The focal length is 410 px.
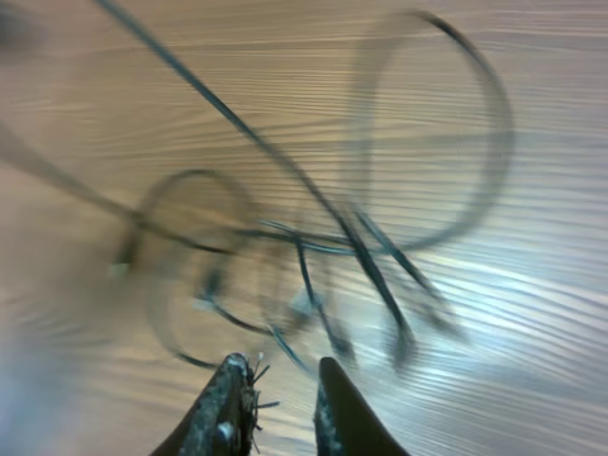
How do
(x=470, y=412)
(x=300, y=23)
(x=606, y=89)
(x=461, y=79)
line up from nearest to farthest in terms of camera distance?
(x=470, y=412) → (x=606, y=89) → (x=461, y=79) → (x=300, y=23)

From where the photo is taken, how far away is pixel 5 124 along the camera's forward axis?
24.88 inches

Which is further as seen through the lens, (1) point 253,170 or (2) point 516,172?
(1) point 253,170

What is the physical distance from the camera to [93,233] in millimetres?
497

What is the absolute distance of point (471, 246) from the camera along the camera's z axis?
34.3 centimetres

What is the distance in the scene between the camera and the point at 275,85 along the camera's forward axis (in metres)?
0.462

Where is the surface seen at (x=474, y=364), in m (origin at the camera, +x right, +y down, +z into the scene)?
(0.130, 0.104, 0.318)

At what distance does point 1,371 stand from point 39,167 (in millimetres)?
276

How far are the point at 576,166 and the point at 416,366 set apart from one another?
205 mm

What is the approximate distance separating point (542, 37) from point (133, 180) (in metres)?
0.457

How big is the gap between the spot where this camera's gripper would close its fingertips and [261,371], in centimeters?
29.8

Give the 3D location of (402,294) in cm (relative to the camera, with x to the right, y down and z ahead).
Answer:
(8.3, 5.6, 35.1)

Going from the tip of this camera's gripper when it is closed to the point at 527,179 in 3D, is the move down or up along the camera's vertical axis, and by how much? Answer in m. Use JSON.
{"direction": "up", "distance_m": 0.075}

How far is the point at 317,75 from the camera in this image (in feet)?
1.464

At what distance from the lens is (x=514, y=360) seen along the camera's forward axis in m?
0.310

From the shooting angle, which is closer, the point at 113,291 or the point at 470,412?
the point at 470,412

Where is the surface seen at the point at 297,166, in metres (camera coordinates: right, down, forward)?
(-0.007, -0.063, 0.423)

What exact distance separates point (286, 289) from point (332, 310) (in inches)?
1.94

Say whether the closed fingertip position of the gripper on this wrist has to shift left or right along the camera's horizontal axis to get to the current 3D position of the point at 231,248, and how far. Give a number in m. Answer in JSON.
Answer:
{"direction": "left", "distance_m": 0.072}

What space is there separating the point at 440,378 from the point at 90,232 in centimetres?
42.5

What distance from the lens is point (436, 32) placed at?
0.410 metres

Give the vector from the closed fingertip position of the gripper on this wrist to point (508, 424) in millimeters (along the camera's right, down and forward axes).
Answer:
(151, 108, 206)

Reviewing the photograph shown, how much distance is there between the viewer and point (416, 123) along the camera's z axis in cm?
39.1

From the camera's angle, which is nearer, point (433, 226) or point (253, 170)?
point (433, 226)

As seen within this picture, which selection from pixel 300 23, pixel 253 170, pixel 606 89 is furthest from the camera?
pixel 300 23

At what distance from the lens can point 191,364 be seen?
1.315 feet

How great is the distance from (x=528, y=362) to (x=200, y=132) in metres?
0.398
